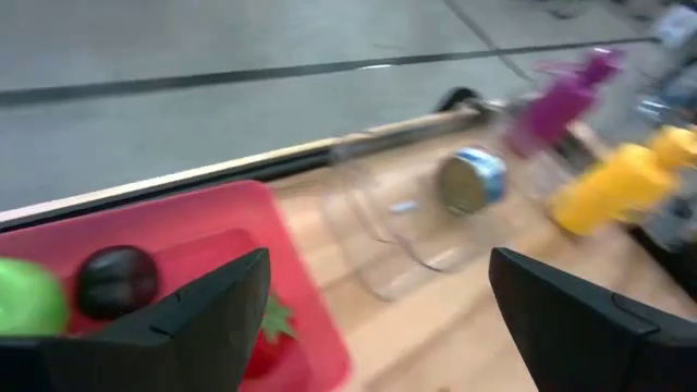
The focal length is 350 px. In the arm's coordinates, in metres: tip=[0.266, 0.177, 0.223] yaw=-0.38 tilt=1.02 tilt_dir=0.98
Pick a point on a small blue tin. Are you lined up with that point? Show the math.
Small blue tin: at (471, 181)
Spot straight below the gripper: (271, 383)
Gap right in the image ≈ 0.199 m
Gap up in the image ≈ 0.219 m
Image right, in the arm's axes = (cos(yaw), sin(yaw)) = (cos(-0.38), sin(-0.38)) = (0.929, -0.371)
Image up, in the arm's axes = (-sin(yaw), cos(yaw)) = (0.371, 0.929)
Move = gap right × image right + gap up × image up = 0.199 × (0.929, -0.371) + 0.219 × (0.371, 0.929) = (0.266, 0.130) m
Goal = tip + move = (0.266, 0.177) + (0.266, 0.130) = (0.532, 0.307) m
Distance to move = √(0.266² + 0.130²) = 0.296 m
Lined up (within 0.02 m)? 0.296 ≥ 0.02, so no
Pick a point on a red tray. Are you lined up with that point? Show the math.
Red tray: at (310, 327)
Spot straight below the gripper: (271, 383)
Gap right in the image ≈ 0.022 m
Gap up in the image ≈ 0.038 m
Image right, in the arm's axes = (cos(yaw), sin(yaw)) = (cos(-0.38), sin(-0.38)) = (0.929, -0.371)
Image up, in the arm's axes = (-sin(yaw), cos(yaw)) = (0.371, 0.929)
Move = gap right × image right + gap up × image up = 0.022 × (0.929, -0.371) + 0.038 × (0.371, 0.929) = (0.035, 0.027) m
Goal = tip + move = (0.266, 0.177) + (0.035, 0.027) = (0.301, 0.204) m
Distance to move = √(0.035² + 0.027²) = 0.044 m
Lined up (within 0.02 m)? 0.044 ≥ 0.02, so no
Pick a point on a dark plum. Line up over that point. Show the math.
Dark plum: at (117, 279)
Spot straight below the gripper: (271, 383)
Gap right in the image ≈ -0.127 m
Gap up in the image ≈ 0.055 m
Image right, in the arm's axes = (cos(yaw), sin(yaw)) = (cos(-0.38), sin(-0.38)) = (0.929, -0.371)
Image up, in the arm's axes = (-sin(yaw), cos(yaw)) = (0.371, 0.929)
Move = gap right × image right + gap up × image up = -0.127 × (0.929, -0.371) + 0.055 × (0.371, 0.929) = (-0.098, 0.098) m
Goal = tip + move = (0.266, 0.177) + (-0.098, 0.098) = (0.168, 0.275) m
Distance to move = √((-0.098)² + 0.098²) = 0.139 m
Already lined up (within 0.02 m)? 0.139 ≥ 0.02, so no
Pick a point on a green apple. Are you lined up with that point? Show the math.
Green apple: at (27, 299)
Spot straight below the gripper: (271, 383)
Gap right in the image ≈ -0.164 m
Gap up in the image ≈ 0.028 m
Image right, in the arm's axes = (cos(yaw), sin(yaw)) = (cos(-0.38), sin(-0.38)) = (0.929, -0.371)
Image up, in the arm's axes = (-sin(yaw), cos(yaw)) = (0.371, 0.929)
Move = gap right × image right + gap up × image up = -0.164 × (0.929, -0.371) + 0.028 × (0.371, 0.929) = (-0.142, 0.087) m
Goal = tip + move = (0.266, 0.177) + (-0.142, 0.087) = (0.124, 0.264) m
Distance to move = √((-0.142)² + 0.087²) = 0.167 m
Lined up (within 0.02 m)? 0.167 ≥ 0.02, so no
